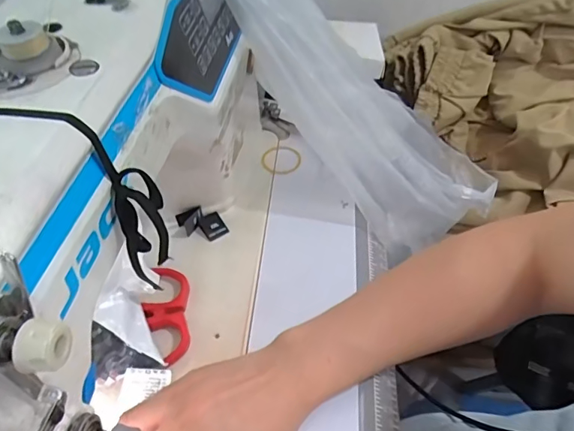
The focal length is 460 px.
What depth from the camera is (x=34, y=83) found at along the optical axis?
0.672 ft

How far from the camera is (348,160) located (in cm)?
42.2

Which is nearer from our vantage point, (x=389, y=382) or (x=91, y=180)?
(x=91, y=180)

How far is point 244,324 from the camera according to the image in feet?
1.225

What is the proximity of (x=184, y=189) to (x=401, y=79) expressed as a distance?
386mm

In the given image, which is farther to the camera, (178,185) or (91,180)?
(178,185)

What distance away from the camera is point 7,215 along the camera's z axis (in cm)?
16.0

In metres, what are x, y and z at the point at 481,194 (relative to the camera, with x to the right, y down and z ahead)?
(0.200, -0.021, 0.477)

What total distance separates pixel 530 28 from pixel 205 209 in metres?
0.527

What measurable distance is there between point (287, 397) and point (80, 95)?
212 millimetres

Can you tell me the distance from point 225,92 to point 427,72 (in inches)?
16.16

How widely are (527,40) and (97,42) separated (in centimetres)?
62.6

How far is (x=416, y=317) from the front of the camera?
0.319m

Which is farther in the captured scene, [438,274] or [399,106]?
[399,106]

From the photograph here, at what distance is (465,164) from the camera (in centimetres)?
53.4

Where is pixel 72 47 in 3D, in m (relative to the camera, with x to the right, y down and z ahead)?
(-0.104, -0.081, 0.225)

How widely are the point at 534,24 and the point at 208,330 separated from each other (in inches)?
23.61

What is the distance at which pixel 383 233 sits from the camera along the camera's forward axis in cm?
44.6

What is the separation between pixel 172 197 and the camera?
421mm

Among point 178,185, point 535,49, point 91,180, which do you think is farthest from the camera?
point 535,49

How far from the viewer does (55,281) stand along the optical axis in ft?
0.596

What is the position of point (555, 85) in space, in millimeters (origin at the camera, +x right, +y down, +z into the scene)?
(396, -191, 683)

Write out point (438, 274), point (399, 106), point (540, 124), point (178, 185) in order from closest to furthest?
point (438, 274) < point (178, 185) < point (399, 106) < point (540, 124)
